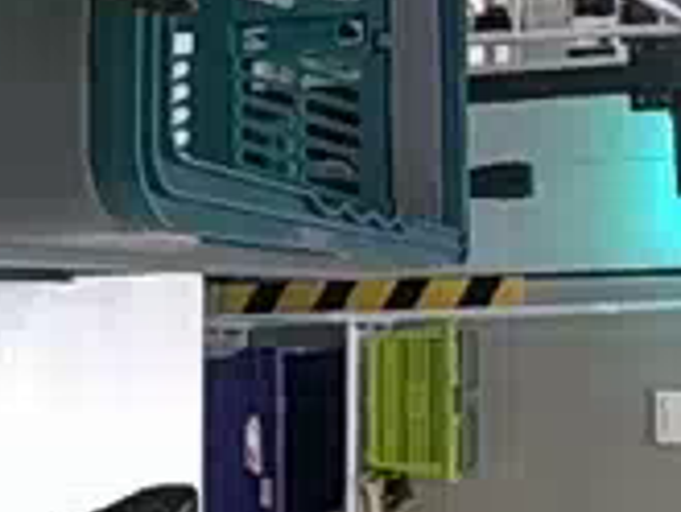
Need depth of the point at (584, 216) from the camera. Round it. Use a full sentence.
The camera sees the point at (584, 216) at a depth of 2.2 metres.
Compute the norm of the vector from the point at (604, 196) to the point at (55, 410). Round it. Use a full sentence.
From the point at (604, 196) to the point at (55, 410) it is 1.8 metres.
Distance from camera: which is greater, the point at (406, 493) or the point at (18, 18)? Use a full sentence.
Of the point at (406, 493) and the point at (18, 18), the more remote from the camera is the point at (406, 493).
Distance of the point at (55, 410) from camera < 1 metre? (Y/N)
Y
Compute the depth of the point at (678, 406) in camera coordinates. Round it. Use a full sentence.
The depth of the point at (678, 406) is 2.1 metres.
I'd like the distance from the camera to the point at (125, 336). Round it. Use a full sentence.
The point at (125, 336) appears at a camera distance of 0.6 metres.
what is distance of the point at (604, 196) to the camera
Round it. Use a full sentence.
From the viewpoint of this photo, the point at (604, 196) is 2.2 metres away.
